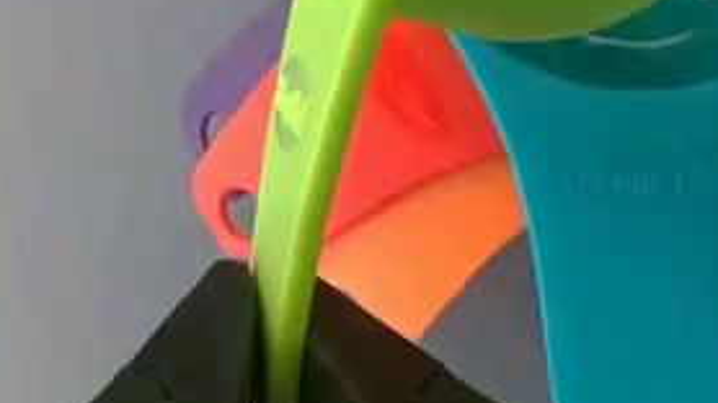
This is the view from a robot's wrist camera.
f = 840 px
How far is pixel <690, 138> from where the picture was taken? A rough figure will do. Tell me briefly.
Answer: 12 cm, roughly.
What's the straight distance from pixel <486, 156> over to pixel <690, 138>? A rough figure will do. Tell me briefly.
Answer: Around 3 cm, point to point.
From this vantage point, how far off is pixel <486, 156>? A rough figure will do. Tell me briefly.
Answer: Looks like 14 cm.
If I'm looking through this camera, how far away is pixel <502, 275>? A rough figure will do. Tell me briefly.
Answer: About 20 cm.
